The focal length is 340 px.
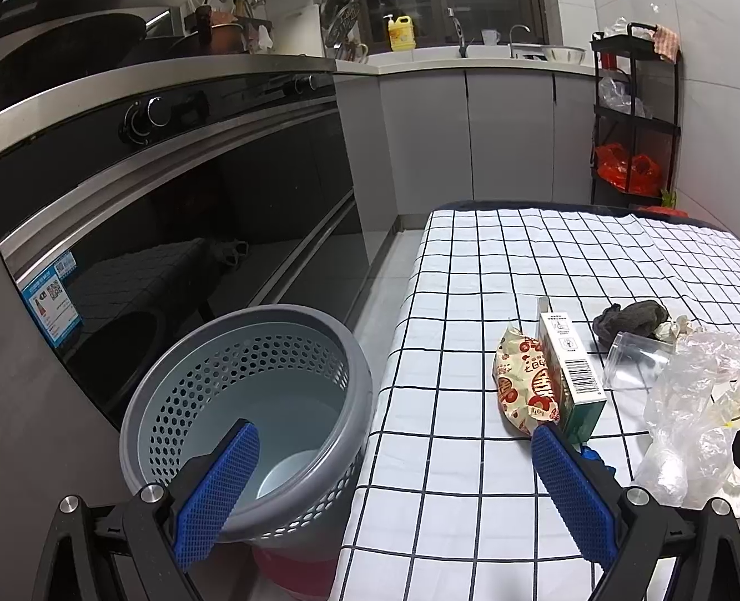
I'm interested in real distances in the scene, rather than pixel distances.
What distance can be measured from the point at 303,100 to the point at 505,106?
34.68 inches

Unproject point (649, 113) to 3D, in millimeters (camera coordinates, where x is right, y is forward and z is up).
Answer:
(919, 728, 672)

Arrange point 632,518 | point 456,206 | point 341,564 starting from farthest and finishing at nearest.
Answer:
point 456,206 → point 341,564 → point 632,518

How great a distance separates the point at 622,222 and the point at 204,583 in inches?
37.30

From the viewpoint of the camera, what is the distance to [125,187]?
309 mm

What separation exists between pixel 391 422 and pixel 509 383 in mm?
99

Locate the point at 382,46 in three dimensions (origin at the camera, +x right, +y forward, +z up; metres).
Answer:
(0.037, 1.609, 1.510)

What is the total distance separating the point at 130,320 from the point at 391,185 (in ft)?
4.209

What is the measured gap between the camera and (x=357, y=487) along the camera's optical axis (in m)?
0.216

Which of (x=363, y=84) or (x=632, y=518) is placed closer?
(x=632, y=518)

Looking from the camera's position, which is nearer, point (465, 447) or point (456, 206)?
point (465, 447)

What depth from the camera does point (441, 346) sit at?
0.320 meters

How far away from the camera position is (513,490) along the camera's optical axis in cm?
18.9

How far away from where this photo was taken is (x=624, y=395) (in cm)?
22.4

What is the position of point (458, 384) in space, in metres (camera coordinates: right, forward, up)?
(0.075, 0.277, -0.072)

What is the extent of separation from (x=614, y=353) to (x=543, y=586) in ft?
0.603

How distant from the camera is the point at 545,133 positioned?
1140mm

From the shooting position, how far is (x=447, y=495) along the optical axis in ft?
0.649

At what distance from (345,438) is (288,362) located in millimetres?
206

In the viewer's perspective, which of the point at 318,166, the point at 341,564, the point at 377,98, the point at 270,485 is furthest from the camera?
the point at 377,98

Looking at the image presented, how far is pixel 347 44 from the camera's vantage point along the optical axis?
1.436 meters

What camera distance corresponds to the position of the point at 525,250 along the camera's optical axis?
44.4cm

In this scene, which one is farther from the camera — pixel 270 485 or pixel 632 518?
pixel 270 485
